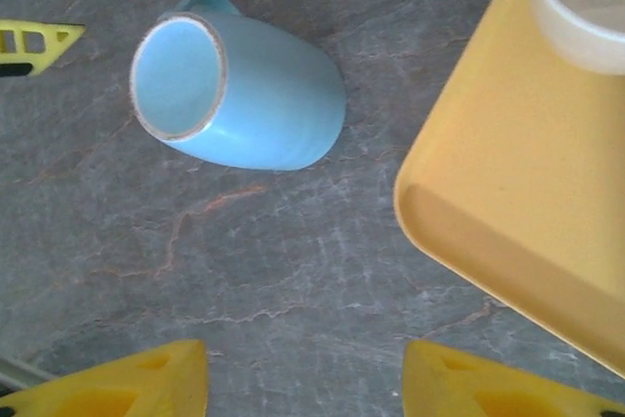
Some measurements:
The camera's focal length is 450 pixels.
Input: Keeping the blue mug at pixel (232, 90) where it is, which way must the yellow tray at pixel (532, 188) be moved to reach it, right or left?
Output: Left.
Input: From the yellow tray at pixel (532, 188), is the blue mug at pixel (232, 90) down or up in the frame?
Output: Up.
